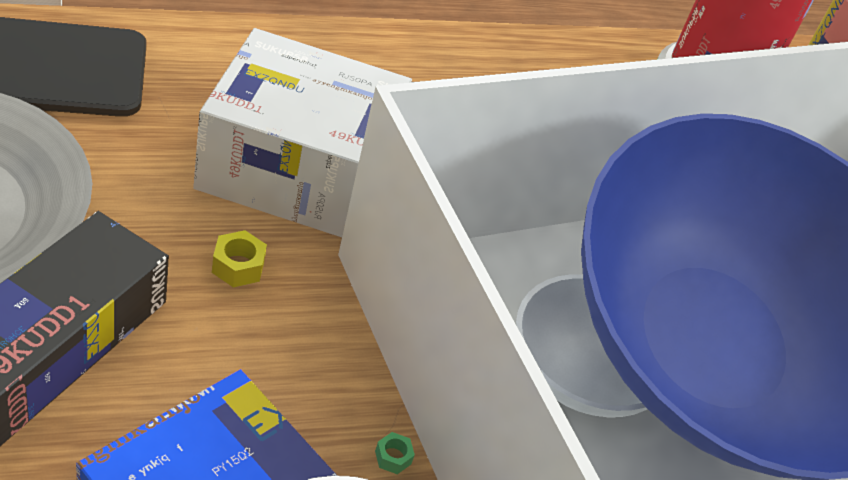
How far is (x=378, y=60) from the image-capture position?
744 millimetres

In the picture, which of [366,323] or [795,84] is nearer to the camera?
[366,323]

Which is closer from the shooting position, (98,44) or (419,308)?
(419,308)

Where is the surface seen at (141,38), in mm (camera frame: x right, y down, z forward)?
(-176, -126, 696)

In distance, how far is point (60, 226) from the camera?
56.7 centimetres

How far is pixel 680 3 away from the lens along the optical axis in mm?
2294

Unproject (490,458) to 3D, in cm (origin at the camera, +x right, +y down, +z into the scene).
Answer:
(2.8, 9.2, 47.3)

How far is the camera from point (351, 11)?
2040mm

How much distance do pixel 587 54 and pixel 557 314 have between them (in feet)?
0.868

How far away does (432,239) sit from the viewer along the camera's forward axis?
1.626 feet

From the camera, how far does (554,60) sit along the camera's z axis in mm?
785

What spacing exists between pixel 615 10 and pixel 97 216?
1816 mm

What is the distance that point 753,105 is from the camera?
650 mm

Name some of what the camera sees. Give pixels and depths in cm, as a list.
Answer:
- bowl (728, 288): 59.8 cm

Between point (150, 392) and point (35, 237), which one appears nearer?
point (150, 392)

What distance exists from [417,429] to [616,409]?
0.097 metres

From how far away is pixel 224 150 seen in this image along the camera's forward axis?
60.1 centimetres

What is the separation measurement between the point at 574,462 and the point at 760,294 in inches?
9.36
